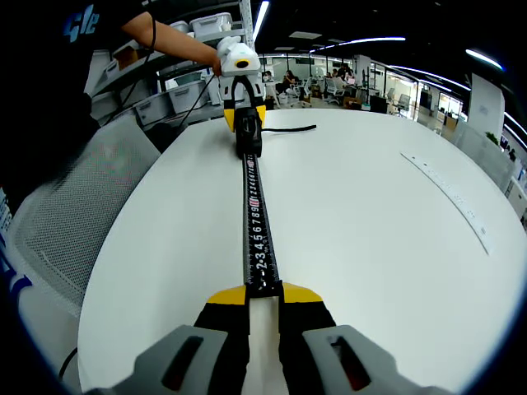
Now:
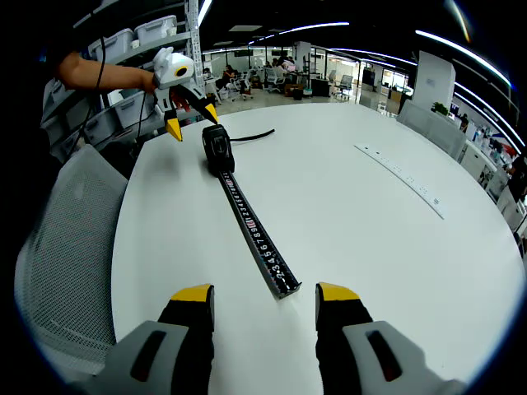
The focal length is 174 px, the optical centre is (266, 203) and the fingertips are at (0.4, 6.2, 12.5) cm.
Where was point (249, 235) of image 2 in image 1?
[247, 213]
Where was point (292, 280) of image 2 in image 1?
[273, 277]
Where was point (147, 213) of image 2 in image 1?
[166, 184]
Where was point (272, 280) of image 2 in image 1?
[248, 268]
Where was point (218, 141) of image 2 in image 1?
[246, 120]
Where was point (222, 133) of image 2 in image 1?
[253, 114]
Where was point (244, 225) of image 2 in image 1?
[246, 202]
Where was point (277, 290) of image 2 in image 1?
[248, 281]
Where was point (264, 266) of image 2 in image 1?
[247, 249]
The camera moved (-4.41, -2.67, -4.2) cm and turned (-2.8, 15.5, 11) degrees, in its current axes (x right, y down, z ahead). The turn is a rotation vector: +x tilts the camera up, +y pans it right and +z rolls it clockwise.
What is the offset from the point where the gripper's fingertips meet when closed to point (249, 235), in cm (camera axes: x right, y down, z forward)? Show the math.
Match in image 1: (247, 213)
Lens distortion: small
Corrected for the turn = (247, 213) rotated by (2.8, -15.5, -11) degrees = (199, 213)
Disparity in x = 199 − 249 = -50 px
Pixels from centre = 199 − 266 = -67 px
Depth = (focal length × move right − pixels from centre × move ahead) ÷ disparity = (174 × (-4.41) − (-67) × (-4.2)) ÷ (-50) = (-767.34 − 281.4) ÷ (-50) = -1048.74 ÷ (-50) = 21.0 cm
Right of the camera = (x − centre x) × depth ÷ focal length = (249 − 266) × 21.0 ÷ 174 = -2.1 cm
Down from the camera = (y − centre y) × depth ÷ focal length = (235 − 203) × 21.0 ÷ 174 = 3.9 cm
From the fingertips = (right, down, depth) − fingertips = (-2.1, 3.9, 21.0) − (0.4, 6.2, 12.5) = (-2.5, -2.3, 8.5) cm
Is that point where the fingertips would close? no
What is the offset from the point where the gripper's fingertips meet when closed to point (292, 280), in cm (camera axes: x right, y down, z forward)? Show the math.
Match in image 1: (273, 277)
Lens distortion: small
Corrected for the turn = (273, 277) rotated by (2.8, -15.5, -11) degrees = (239, 270)
Disparity in x = 239 − 292 = -53 px
Pixels from centre = 239 − 266 = -27 px
Depth = (focal length × move right − pixels from centre × move ahead) ÷ disparity = (174 × (-4.41) − (-27) × (-4.2)) ÷ (-53) = (-767.34 − 113.4) ÷ (-53) = -880.74 ÷ (-53) = 16.6 cm
Right of the camera ≈ 2.6 cm
Down from the camera ≈ 8.0 cm
From the fingertips = (right, down, depth) − fingertips = (2.6, 8.0, 16.6) − (0.4, 6.2, 12.5) = (2.2, 1.8, 4.1) cm
Is that point where the fingertips would close? no
